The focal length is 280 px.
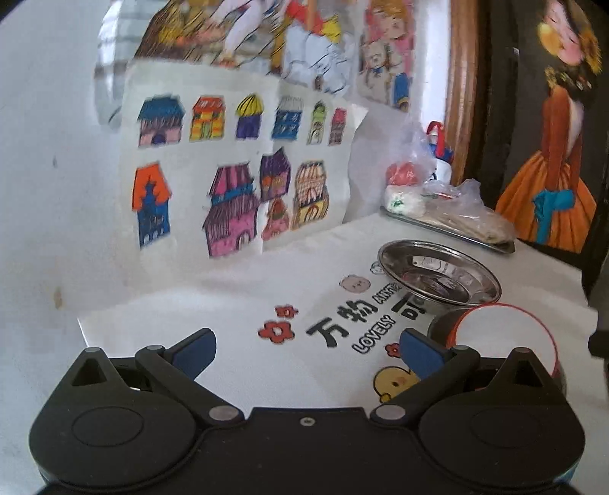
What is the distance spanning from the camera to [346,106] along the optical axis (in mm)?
412

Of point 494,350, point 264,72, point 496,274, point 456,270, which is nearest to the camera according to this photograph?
point 494,350

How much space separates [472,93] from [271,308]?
2.346ft

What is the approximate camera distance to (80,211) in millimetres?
191

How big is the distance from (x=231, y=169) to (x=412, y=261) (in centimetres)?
25.8

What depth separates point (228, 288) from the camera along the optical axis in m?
0.303

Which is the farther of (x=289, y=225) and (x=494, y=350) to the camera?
(x=289, y=225)

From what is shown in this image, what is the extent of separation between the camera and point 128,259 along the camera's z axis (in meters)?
0.247

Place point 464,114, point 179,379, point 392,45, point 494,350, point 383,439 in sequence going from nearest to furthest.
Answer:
1. point 383,439
2. point 179,379
3. point 494,350
4. point 392,45
5. point 464,114

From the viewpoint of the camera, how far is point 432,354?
3.91 inches

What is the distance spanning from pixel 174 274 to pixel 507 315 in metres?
0.330

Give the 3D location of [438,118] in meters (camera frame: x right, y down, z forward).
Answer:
(0.349, -0.383, 0.627)

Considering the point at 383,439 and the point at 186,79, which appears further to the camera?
the point at 186,79

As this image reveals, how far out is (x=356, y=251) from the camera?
42.1 cm

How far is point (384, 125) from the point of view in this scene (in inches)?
20.85

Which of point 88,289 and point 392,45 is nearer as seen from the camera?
point 88,289

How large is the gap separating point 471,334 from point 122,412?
0.211 m

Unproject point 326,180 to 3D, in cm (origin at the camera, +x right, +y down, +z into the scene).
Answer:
(3.2, -13.3, 44.8)

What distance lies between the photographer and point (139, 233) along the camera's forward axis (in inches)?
9.75

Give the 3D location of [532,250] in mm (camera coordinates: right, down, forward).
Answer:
(533, -30, 517)

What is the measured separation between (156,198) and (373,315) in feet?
0.824

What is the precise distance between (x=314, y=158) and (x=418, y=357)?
1.186 ft

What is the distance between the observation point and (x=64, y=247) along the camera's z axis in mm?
188
